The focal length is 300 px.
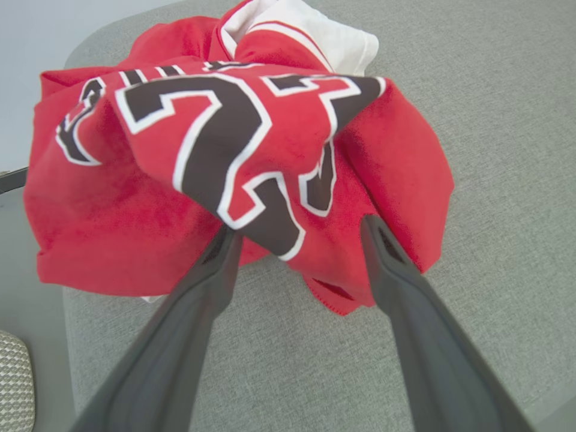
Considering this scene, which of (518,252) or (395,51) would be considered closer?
(518,252)

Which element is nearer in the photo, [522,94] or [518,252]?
[518,252]

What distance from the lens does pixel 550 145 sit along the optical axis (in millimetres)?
220

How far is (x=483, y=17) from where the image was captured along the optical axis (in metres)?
0.285

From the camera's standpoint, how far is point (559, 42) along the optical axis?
0.270 metres

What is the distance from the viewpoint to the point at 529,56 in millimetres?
260

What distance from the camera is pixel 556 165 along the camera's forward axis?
21.3 centimetres

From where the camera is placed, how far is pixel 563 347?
16.4 centimetres

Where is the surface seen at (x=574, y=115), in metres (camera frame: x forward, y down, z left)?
(0.233, -0.081, -0.230)

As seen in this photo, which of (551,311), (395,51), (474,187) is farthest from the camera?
(395,51)

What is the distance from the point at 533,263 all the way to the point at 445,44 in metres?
0.202

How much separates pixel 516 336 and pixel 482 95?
0.602 ft

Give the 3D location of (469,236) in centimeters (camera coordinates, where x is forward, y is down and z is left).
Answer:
(18.8, 1.3, -11.5)

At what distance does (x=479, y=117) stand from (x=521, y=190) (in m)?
0.065

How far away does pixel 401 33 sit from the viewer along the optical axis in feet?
0.884

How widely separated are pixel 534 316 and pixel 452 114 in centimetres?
14.9

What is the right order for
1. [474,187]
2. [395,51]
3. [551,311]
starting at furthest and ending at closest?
[395,51] > [474,187] > [551,311]

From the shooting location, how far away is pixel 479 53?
260 mm

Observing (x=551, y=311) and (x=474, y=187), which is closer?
(x=551, y=311)

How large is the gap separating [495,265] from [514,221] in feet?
0.125

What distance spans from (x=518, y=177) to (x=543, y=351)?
0.115m

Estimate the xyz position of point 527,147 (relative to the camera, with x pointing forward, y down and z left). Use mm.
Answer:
(218, -50, -177)

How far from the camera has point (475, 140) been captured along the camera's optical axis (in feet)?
0.722
